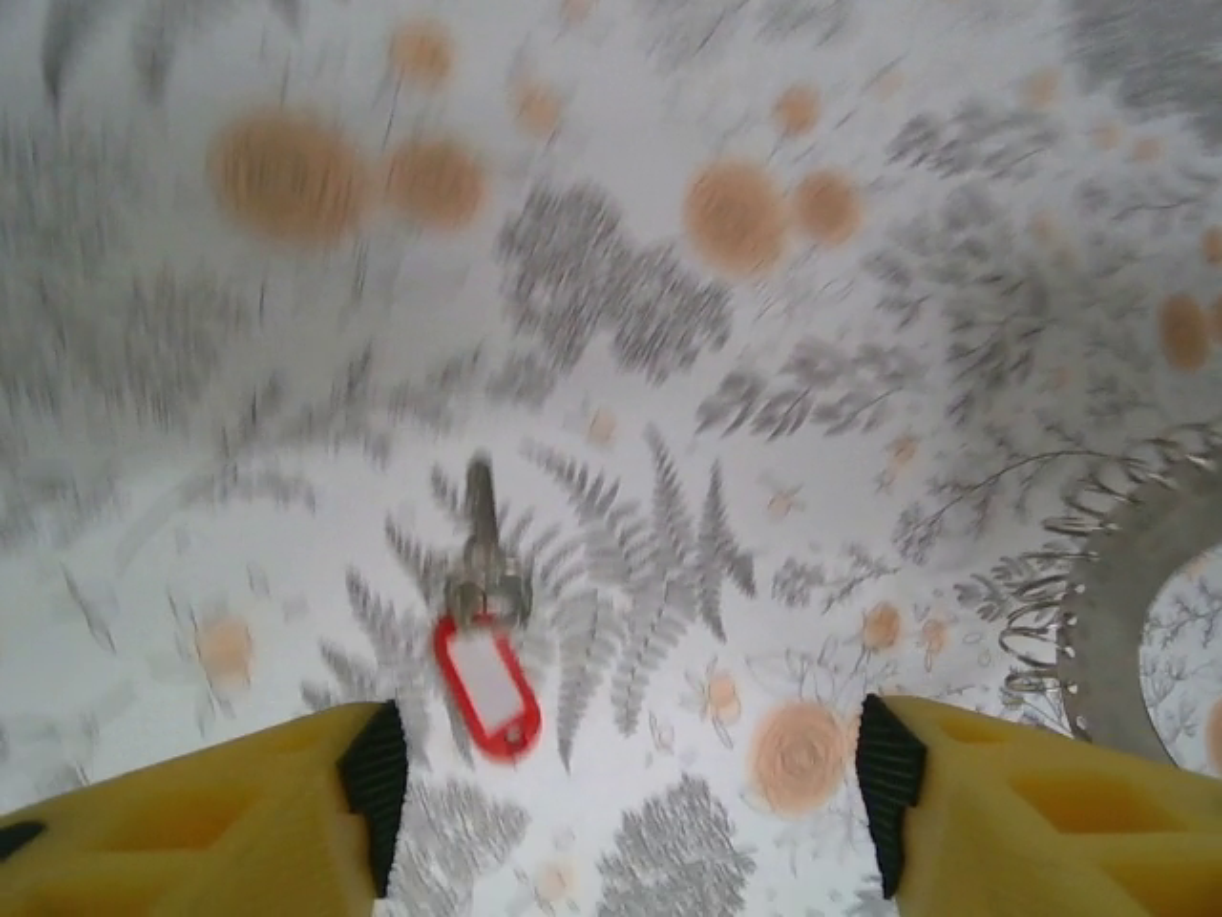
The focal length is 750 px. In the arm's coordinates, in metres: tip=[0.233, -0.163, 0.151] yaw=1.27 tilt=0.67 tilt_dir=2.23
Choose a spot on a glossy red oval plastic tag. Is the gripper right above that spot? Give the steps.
Glossy red oval plastic tag: pixel (478, 660)
Going straight down, the gripper lands at: (436, 613)
Gap right in the picture ~ 0.013 m
Gap up in the picture ~ -0.014 m
Picture right, in the arm's axes = (cos(yaw), sin(yaw)) = (cos(1.27), sin(1.27)) = (0.296, 0.955)
Picture up, in the arm's axes = (-sin(yaw), cos(yaw)) = (-0.955, 0.296)
Move = gap right * picture right + gap up * picture up = 0.013 * (0.296, 0.955) + (-0.014) * (-0.955, 0.296) = (0.017, 0.008) m
Target = tip + move = (0.233, -0.163) + (0.017, 0.008) = (0.250, -0.155) m
Length of the move = sqrt(0.017**2 + 0.008**2) = 0.019 m
Lined up (within 0.02 m)? 0.019 < 0.02, so yes
